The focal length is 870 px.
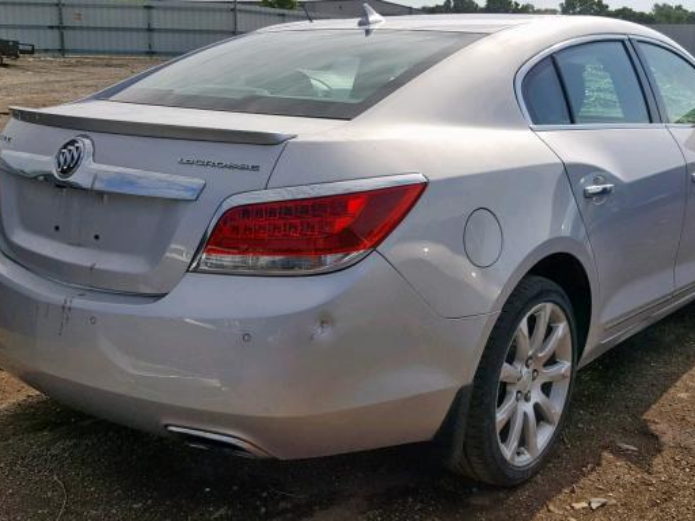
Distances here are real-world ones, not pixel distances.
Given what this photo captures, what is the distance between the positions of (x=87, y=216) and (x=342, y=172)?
787 millimetres

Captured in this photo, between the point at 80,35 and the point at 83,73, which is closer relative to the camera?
the point at 83,73

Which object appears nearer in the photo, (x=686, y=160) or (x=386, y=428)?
(x=386, y=428)

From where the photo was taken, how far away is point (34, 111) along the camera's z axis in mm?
2907

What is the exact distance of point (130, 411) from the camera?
248 centimetres

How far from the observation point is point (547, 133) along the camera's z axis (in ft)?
10.0

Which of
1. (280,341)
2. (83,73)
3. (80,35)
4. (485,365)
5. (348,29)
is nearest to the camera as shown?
(280,341)

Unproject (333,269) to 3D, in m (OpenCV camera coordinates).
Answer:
(-0.04, 0.02, 2.28)

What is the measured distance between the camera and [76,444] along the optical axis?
3293mm

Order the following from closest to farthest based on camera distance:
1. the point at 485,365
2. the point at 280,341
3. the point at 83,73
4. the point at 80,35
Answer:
the point at 280,341 → the point at 485,365 → the point at 83,73 → the point at 80,35

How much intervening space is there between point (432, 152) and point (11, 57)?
1261 inches

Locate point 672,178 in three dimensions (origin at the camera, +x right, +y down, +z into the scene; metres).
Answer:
(1.38, -0.35, 3.64)

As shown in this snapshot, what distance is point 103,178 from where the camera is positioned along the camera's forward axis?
8.22ft

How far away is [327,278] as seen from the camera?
2.27m

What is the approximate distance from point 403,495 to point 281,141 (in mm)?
1299

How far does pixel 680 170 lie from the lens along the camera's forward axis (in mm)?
3715

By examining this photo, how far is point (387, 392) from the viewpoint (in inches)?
95.6

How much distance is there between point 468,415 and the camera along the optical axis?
270cm

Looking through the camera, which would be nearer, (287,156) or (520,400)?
(287,156)

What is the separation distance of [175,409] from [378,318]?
601 millimetres

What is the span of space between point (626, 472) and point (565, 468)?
0.21 metres

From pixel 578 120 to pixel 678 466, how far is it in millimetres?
1333

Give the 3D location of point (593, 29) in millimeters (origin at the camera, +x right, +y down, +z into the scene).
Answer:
(1042, -979, 3618)
